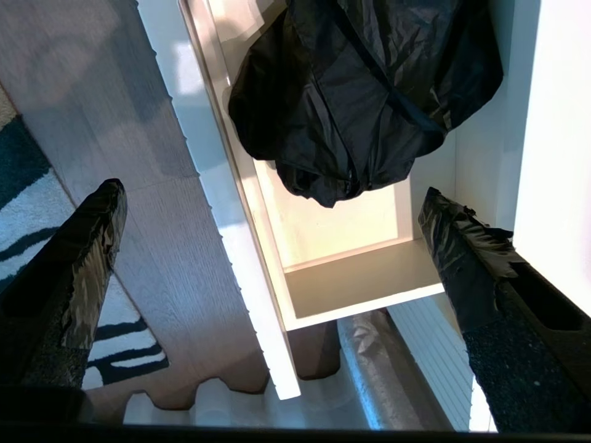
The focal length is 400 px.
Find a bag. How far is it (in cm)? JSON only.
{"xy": [369, 72], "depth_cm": 23.3}
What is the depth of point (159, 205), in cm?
68.2
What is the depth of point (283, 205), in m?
0.371
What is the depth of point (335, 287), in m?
0.381
